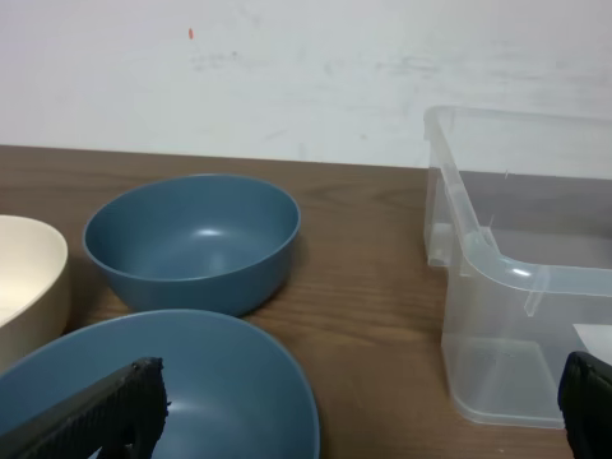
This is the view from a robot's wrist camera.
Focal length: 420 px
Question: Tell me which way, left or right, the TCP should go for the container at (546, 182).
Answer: Right.

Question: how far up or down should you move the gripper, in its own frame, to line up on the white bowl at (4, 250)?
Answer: Down: 0.089 m.

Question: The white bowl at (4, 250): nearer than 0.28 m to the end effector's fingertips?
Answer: No.

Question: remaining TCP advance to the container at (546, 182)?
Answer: Approx. 0.348 m.

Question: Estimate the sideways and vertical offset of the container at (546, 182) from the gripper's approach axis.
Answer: Right: 0.204 m; down: 0.076 m.

